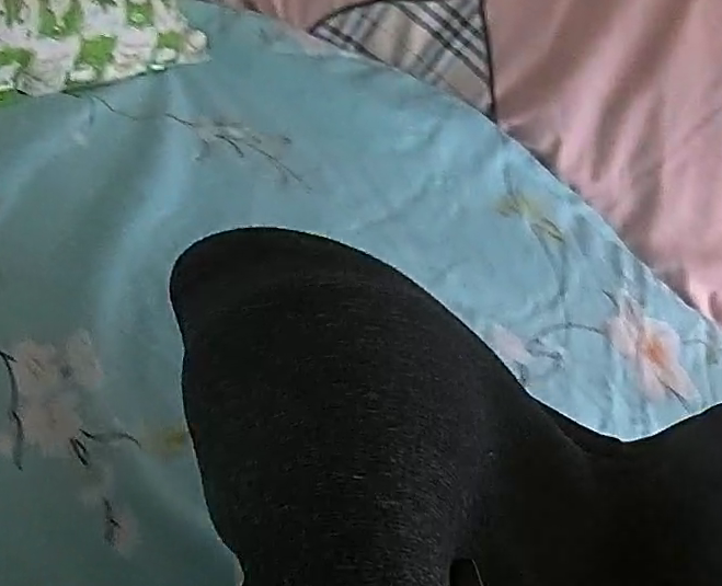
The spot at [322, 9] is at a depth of 57 centimetres.
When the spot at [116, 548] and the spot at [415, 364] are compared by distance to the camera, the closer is the spot at [415, 364].
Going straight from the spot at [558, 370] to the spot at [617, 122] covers 26 centimetres.
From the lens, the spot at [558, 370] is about 45 centimetres away.
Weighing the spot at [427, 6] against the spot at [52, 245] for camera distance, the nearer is the spot at [52, 245].
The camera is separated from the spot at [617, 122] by 57 centimetres.
